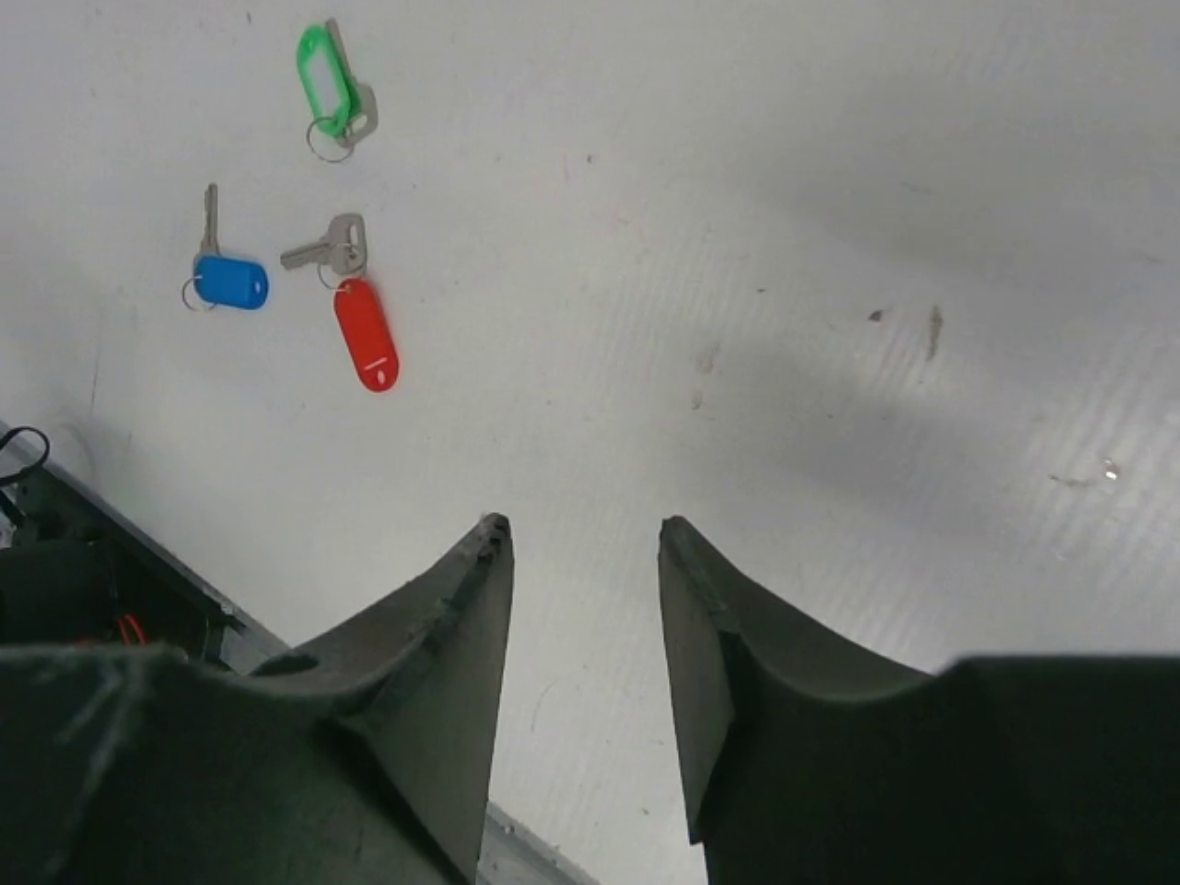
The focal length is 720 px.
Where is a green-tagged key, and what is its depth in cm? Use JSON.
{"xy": [329, 91], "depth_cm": 30.0}
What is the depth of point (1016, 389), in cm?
19.3
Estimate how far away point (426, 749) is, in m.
0.073
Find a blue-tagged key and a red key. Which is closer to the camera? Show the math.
Blue-tagged key: pixel (227, 281), depth ≈ 33.7 cm
Red key: pixel (358, 305), depth ≈ 29.6 cm
Comparison: 29.6 < 33.7
Closer: red key
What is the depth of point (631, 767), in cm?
26.3
